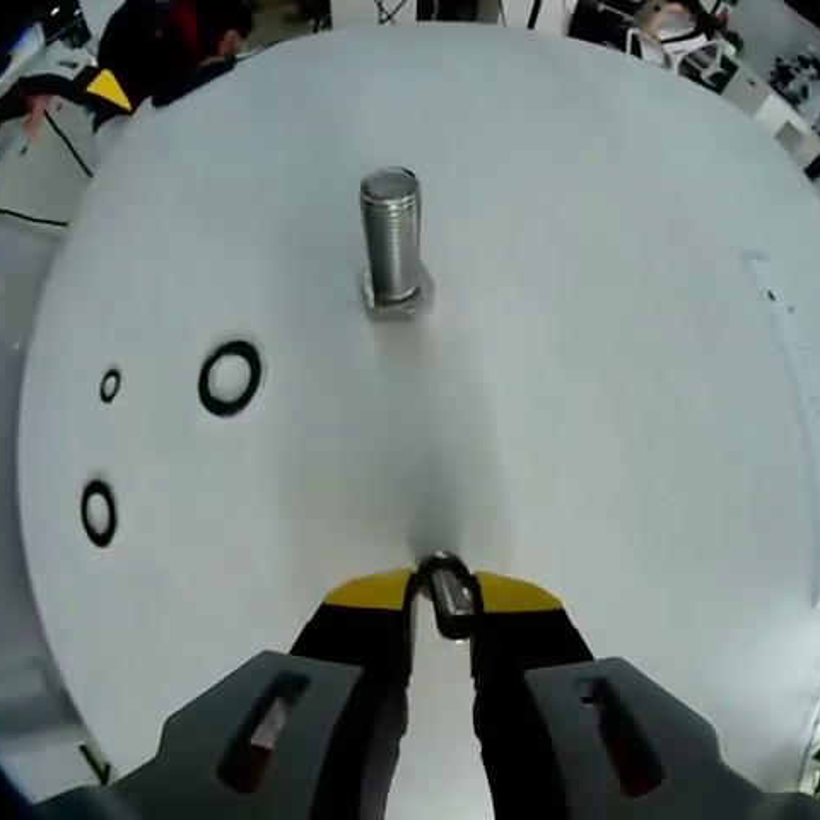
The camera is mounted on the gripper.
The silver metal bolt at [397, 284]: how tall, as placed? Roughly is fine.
7cm
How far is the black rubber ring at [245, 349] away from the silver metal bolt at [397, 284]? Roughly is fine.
8cm
